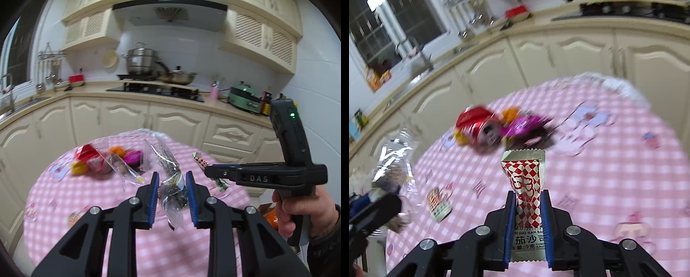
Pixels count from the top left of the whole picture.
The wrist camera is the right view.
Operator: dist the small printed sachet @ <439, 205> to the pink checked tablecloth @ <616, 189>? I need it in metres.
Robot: Roughly 0.282 metres.
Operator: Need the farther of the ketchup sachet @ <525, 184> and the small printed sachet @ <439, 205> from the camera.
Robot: The small printed sachet.
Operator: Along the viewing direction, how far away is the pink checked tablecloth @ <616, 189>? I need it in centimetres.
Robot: Roughly 19.2 centimetres.
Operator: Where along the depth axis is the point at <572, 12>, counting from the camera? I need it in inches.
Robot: Roughly 33.8 inches.
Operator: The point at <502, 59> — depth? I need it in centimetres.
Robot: Roughly 122.0 centimetres.
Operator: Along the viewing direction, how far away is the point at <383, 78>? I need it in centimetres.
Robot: Roughly 125.1 centimetres.
